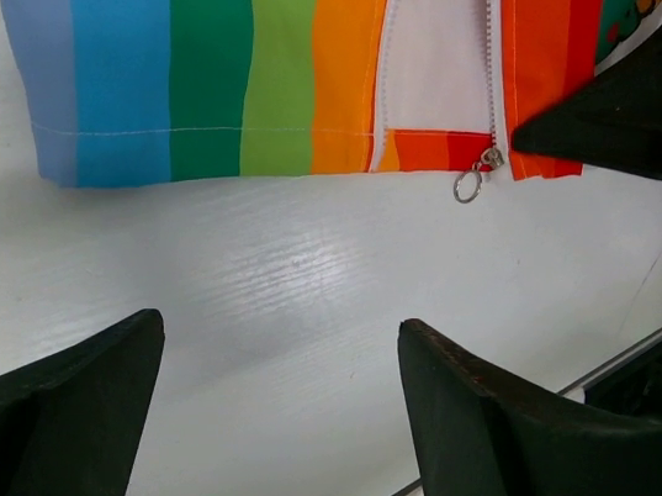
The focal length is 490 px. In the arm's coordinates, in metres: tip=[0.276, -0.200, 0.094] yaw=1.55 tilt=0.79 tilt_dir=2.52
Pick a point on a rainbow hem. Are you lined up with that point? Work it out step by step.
Rainbow hem: pixel (200, 106)
Spot straight below the gripper: (193, 266)
Gap right in the image ≈ 0.003 m
Gap up in the image ≈ 0.068 m
Image right, in the arm's axes = (cos(yaw), sin(yaw)) = (cos(1.55), sin(1.55)) = (0.021, 1.000)
Image up, in the arm's axes = (-sin(yaw), cos(yaw)) = (-1.000, 0.021)
Move = gap right × image right + gap up × image up = 0.003 × (0.021, 1.000) + 0.068 × (-1.000, 0.021) = (-0.068, 0.004) m
Goal = tip + move = (0.276, -0.200) + (-0.068, 0.004) = (0.208, -0.196) m
Length of the move = √((-0.068)² + 0.004²) = 0.068 m
Lined up (within 0.02 m)? 0.068 ≥ 0.02, so no
